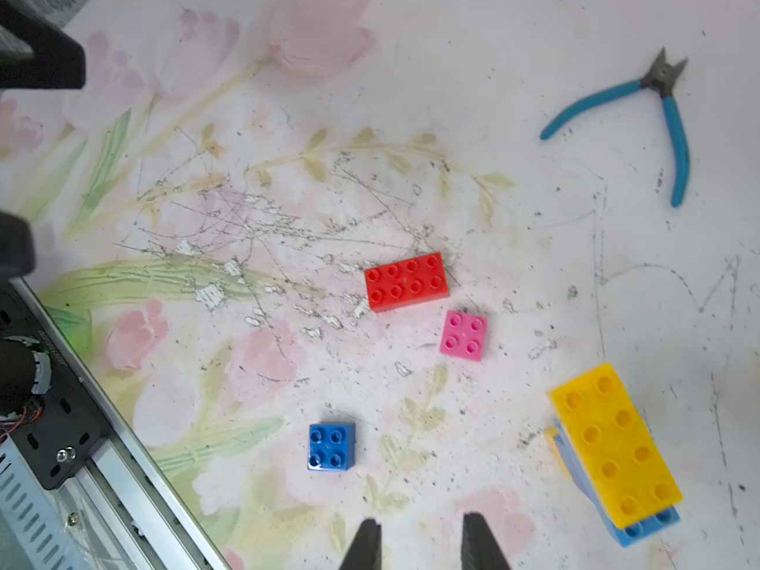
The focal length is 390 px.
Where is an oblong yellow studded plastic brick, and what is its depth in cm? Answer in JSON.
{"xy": [602, 424], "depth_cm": 18.5}
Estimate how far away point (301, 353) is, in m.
0.334
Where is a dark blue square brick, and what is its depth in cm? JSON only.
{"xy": [330, 438], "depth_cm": 29.7}
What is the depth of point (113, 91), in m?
0.406
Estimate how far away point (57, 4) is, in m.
0.442
